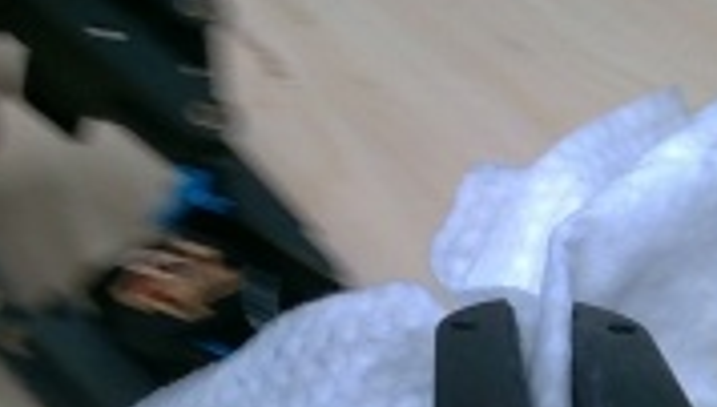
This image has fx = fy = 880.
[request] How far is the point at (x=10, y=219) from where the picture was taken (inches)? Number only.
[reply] 10.2
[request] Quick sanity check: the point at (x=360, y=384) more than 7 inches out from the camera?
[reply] No.
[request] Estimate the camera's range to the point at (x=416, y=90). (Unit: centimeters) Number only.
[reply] 30.3
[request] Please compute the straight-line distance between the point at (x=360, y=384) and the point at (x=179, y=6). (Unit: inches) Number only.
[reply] 3.6
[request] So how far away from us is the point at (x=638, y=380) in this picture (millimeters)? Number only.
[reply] 80
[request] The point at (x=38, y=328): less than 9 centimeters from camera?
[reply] No.
